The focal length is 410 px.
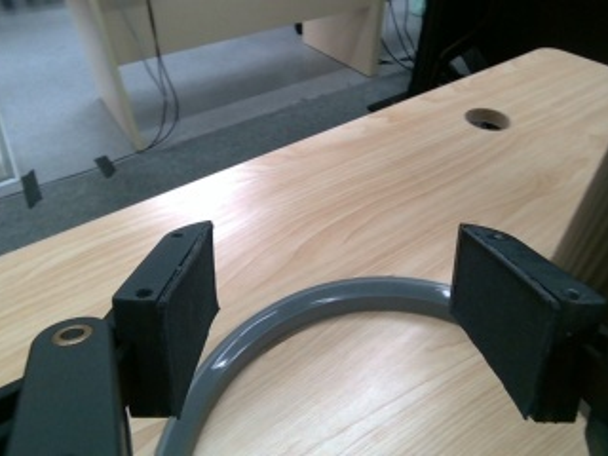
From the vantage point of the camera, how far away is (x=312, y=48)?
2332mm

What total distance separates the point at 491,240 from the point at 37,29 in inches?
130.72

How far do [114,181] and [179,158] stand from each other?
0.806 feet

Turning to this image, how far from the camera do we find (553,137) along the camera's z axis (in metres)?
0.44

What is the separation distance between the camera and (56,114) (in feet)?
5.96

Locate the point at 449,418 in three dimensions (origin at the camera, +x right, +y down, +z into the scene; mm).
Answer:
(82, 108, 233)

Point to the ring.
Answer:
(276, 316)

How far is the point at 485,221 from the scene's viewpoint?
0.35 m

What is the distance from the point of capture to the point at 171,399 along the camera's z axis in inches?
2.80

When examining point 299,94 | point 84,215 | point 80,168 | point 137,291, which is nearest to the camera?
point 137,291

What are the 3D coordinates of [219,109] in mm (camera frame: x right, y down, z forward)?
(-378, -532, 1840)

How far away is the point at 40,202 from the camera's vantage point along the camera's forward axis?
54.48 inches

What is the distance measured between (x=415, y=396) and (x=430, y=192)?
0.632 ft

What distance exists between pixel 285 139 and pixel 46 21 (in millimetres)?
2201

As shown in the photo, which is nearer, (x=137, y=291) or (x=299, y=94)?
(x=137, y=291)

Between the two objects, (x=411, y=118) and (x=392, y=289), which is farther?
(x=411, y=118)

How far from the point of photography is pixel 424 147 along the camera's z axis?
0.43m

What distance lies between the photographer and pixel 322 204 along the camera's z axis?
0.36m
